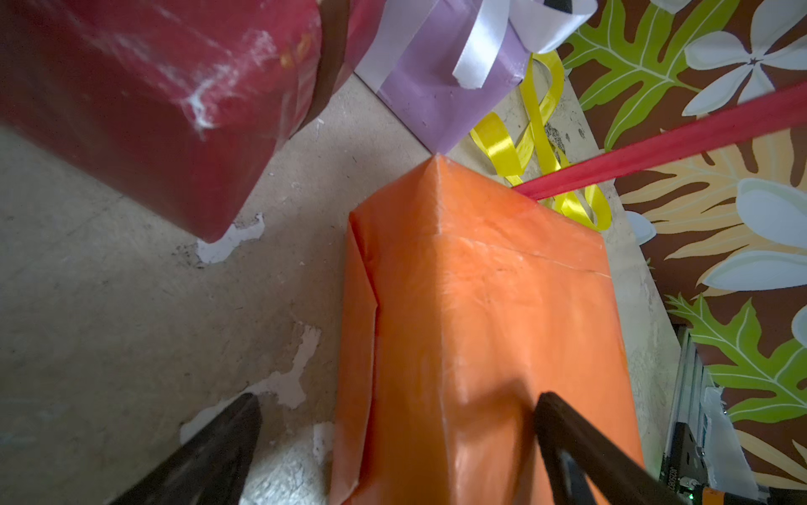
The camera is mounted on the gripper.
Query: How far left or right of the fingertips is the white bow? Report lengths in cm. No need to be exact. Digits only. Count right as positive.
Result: 4
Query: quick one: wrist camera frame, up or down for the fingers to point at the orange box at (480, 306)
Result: up
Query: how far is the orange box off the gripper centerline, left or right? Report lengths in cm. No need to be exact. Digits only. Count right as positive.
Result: 3
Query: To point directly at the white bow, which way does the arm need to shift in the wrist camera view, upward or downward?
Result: up
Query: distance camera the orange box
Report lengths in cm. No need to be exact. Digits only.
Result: 10
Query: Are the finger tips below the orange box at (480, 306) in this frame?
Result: yes
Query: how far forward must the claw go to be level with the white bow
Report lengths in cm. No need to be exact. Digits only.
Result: 11
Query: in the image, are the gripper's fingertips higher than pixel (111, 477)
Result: yes
